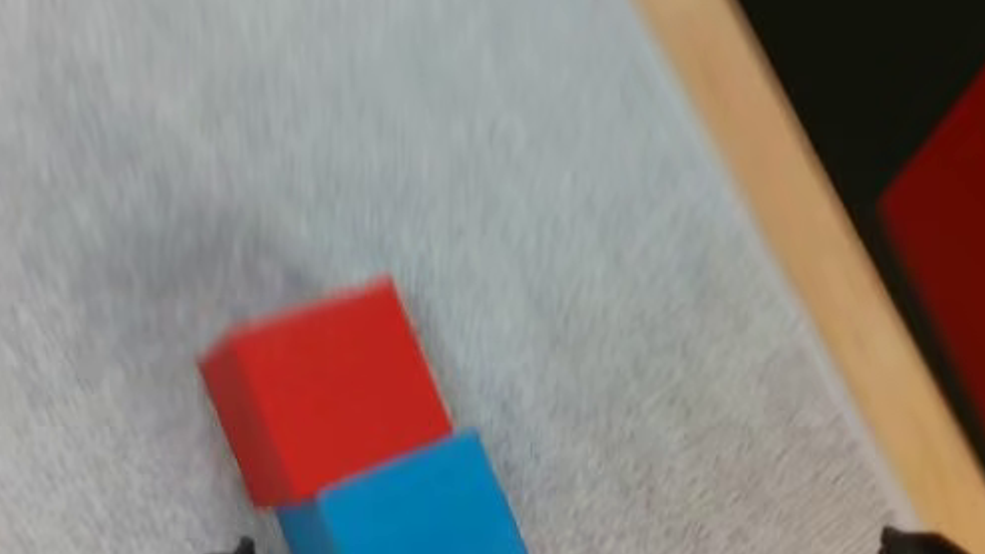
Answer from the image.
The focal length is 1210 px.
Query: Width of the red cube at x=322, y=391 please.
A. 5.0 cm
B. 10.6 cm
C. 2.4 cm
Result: A.
